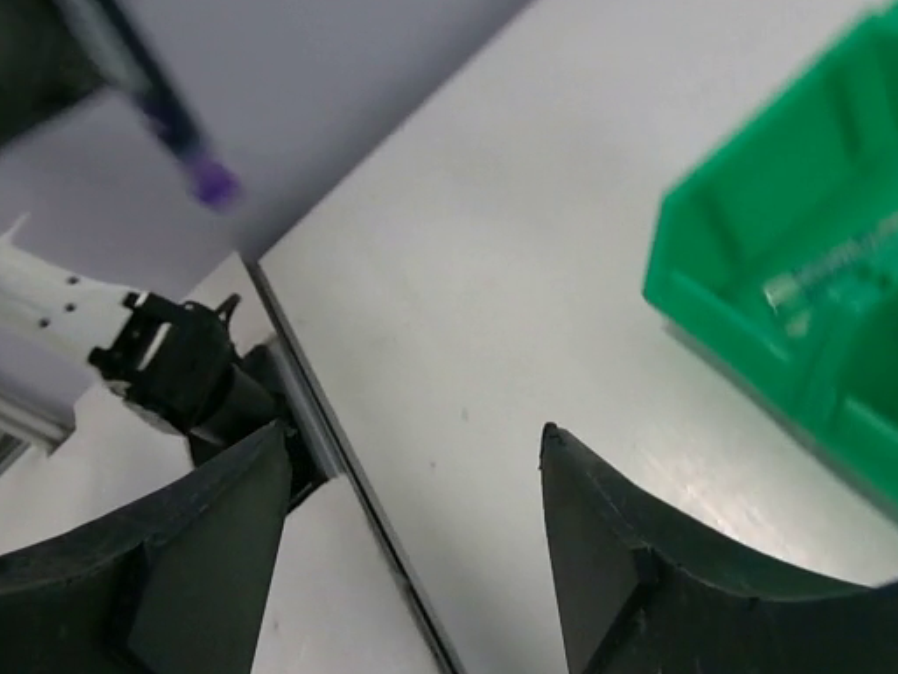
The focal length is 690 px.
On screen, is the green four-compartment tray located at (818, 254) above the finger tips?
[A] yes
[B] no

A

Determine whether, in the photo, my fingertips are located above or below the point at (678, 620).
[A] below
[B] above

B

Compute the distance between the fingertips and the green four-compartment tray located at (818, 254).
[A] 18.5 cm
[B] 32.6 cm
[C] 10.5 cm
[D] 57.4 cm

B

